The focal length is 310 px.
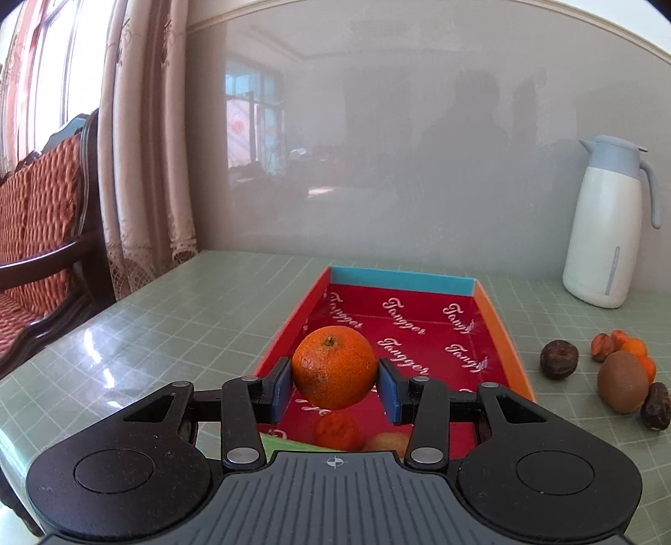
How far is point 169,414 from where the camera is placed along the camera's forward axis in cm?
7.2

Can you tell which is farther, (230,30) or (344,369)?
(230,30)

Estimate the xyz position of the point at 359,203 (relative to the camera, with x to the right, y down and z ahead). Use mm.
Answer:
(42, -155, 548)

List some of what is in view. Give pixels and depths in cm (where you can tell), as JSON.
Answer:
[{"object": "red-lined box", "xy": [436, 330], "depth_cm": 32.7}, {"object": "orange mandarin", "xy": [334, 367], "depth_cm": 12.1}, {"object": "orange fruit", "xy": [338, 432], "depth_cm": 17.9}, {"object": "pale fruit", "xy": [388, 444], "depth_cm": 16.7}, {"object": "wooden armchair", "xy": [38, 234]}]

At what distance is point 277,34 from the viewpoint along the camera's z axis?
457 mm

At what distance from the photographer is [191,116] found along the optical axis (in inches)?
22.12

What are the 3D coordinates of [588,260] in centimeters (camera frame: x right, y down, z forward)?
(38.4, -4.5, 36.1)

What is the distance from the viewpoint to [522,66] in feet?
1.20

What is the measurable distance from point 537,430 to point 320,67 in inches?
23.88

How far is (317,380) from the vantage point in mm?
121

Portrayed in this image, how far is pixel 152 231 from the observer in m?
0.57

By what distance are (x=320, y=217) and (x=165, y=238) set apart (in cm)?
33.9

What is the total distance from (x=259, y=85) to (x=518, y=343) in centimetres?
61.3

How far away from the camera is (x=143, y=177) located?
1.710ft

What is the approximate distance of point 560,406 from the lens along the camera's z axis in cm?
20.7

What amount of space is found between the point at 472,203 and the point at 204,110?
1.870 ft

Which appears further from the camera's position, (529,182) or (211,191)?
(211,191)

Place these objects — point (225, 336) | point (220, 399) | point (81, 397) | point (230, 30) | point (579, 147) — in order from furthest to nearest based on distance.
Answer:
point (230, 30) > point (579, 147) > point (225, 336) > point (81, 397) > point (220, 399)
